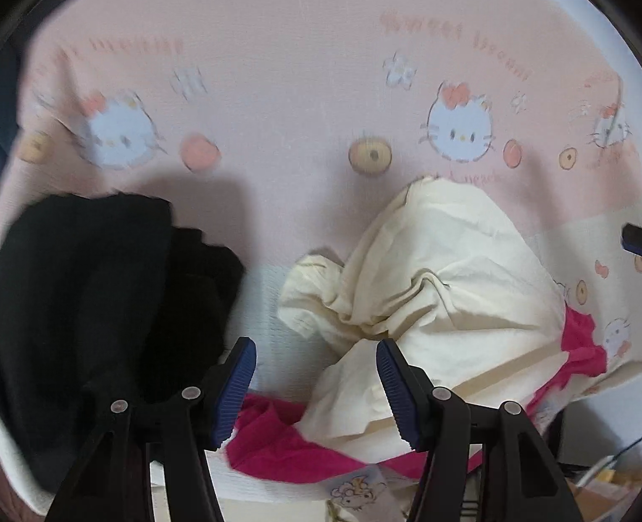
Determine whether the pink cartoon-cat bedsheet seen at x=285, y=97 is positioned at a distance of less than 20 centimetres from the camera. No
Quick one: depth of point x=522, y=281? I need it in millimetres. 408 millimetres
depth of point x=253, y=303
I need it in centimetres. 37.7 centimetres
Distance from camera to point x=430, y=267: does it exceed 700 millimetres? No
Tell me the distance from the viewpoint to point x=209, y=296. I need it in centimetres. 28.2 centimetres
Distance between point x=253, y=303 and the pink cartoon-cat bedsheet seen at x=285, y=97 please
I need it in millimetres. 309 millimetres
